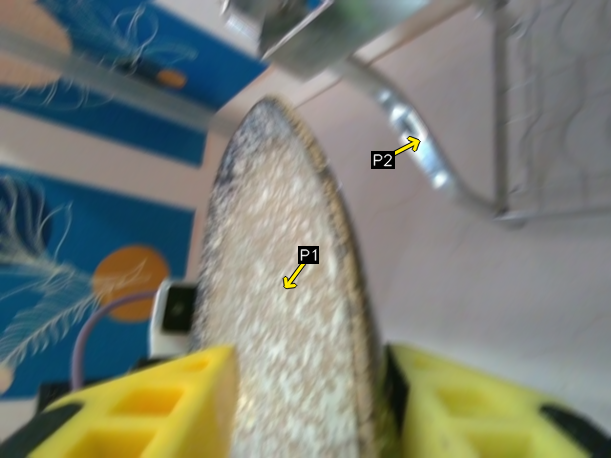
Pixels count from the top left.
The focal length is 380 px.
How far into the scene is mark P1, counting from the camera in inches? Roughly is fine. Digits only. 6
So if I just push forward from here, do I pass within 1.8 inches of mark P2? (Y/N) N
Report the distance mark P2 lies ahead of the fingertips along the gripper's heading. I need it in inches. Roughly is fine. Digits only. 10
